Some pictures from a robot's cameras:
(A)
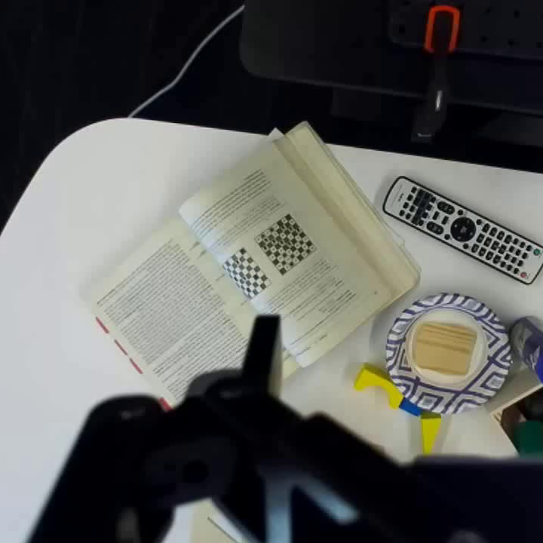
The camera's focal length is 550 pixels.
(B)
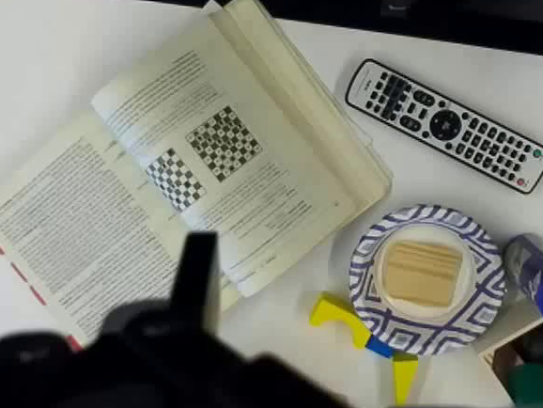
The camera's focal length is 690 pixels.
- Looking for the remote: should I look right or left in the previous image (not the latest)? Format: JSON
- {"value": "right"}
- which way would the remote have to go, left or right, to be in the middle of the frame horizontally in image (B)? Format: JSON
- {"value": "left"}
